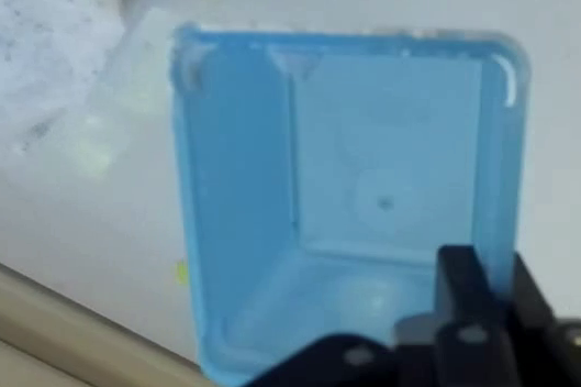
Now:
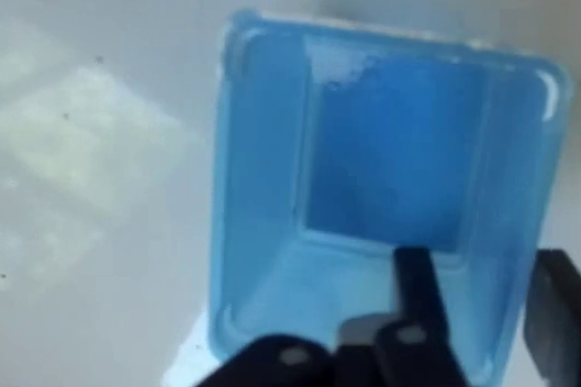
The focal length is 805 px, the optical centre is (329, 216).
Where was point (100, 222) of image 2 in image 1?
hidden
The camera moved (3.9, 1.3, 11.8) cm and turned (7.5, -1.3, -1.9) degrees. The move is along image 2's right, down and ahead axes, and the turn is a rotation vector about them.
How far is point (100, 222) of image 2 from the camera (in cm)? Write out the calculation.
In image 1: hidden, so can't triangulate
Depth ~ 22.1 cm
